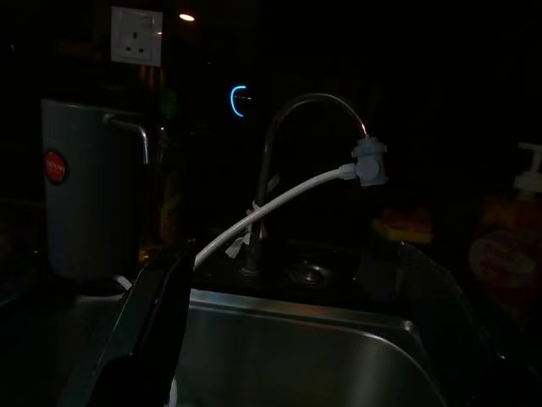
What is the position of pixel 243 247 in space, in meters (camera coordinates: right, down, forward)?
(-0.044, 0.075, 0.537)

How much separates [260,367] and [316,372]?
0.082m

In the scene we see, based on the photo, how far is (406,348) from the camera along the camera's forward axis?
466mm

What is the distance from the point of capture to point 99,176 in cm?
43.9

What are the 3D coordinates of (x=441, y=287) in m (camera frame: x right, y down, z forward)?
(0.042, 0.022, 0.085)

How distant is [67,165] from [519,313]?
600mm

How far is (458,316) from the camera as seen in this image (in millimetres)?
76

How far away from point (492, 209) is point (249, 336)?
1.230 ft

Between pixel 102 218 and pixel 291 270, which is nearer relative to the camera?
pixel 102 218

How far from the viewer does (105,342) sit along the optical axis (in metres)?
0.064

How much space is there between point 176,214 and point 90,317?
7.23 inches

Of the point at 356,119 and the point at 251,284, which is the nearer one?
the point at 356,119

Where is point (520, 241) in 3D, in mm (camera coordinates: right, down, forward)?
(309, 52, 421)

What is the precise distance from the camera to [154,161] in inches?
19.34

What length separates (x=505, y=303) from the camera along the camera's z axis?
0.436 m

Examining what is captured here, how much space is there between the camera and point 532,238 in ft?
1.360

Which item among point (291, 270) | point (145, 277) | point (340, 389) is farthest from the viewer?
point (291, 270)

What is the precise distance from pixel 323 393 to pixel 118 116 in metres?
0.475

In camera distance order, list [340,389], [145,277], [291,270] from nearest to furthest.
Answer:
[145,277] → [340,389] → [291,270]

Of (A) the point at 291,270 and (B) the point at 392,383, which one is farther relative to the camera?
(A) the point at 291,270

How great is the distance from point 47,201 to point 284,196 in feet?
1.048

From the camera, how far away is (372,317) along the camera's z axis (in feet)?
1.674

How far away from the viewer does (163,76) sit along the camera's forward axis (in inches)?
21.40
